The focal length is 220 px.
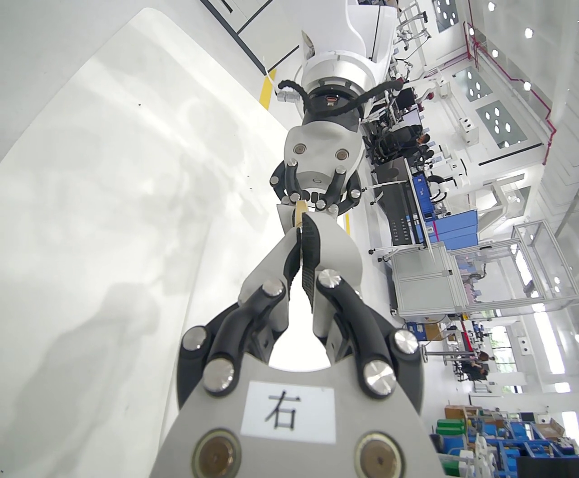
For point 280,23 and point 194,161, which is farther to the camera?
point 280,23

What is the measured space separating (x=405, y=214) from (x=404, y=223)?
5.29 inches

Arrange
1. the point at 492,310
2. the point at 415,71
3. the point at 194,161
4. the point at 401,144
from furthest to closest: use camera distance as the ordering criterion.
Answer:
1. the point at 415,71
2. the point at 401,144
3. the point at 492,310
4. the point at 194,161

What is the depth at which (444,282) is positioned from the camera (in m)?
2.556

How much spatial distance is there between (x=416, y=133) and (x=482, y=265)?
2.707 metres

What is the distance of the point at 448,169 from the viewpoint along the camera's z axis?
11.815 feet

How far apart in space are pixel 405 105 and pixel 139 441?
5.753 metres

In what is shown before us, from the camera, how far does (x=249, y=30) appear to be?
164.9 centimetres

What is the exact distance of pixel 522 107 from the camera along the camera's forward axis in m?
4.445

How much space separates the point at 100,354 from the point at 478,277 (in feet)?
11.014

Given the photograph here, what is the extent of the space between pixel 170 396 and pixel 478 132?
7.251 metres

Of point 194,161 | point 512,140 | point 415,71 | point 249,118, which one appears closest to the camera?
point 194,161

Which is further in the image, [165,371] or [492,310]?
[492,310]

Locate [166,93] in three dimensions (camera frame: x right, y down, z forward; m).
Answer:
(-0.189, -0.200, 0.298)

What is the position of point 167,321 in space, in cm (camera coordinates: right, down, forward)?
(-13.6, 9.9, 22.2)

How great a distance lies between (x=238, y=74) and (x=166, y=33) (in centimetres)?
164.3

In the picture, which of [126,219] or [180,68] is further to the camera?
[180,68]

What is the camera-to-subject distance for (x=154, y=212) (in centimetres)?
24.4

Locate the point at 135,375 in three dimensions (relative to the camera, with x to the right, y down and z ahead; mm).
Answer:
(-150, 139, 186)

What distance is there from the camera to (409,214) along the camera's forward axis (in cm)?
278.0

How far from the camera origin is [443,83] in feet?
16.960

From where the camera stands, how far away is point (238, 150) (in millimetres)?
381

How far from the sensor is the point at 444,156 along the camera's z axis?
3.794 meters
